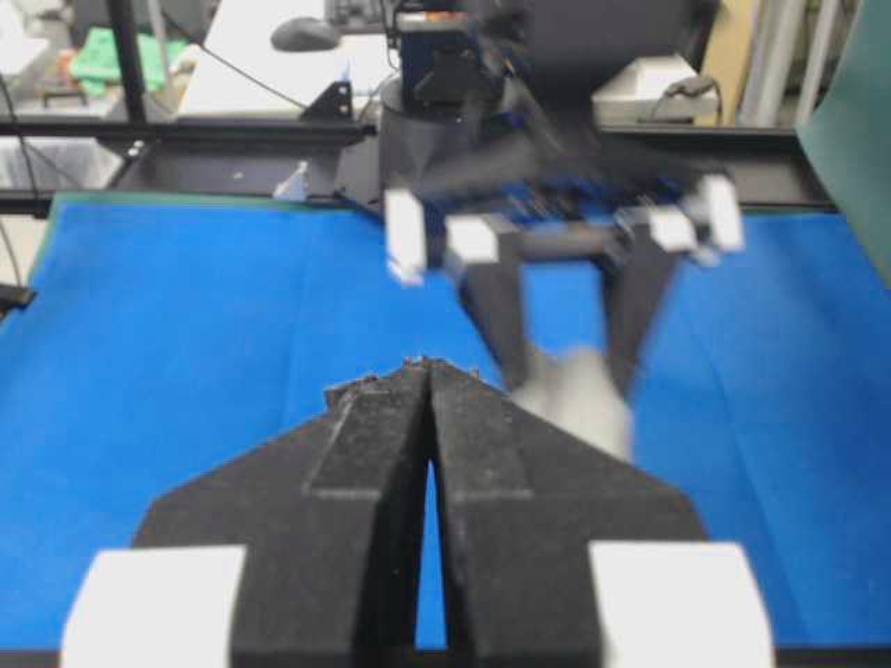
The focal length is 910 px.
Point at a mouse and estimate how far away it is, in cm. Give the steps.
Location: (304, 34)
Opposite edges: (273, 34), (338, 34)
Apparent size = 338 - 273 = 65 px
True size ~ 9.1 cm
Depth = focal length * true size / apparent size = 910 * 9.1 / 65 = 127.4 cm
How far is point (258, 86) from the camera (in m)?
1.135
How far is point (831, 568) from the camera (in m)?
0.481
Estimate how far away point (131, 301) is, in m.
0.667
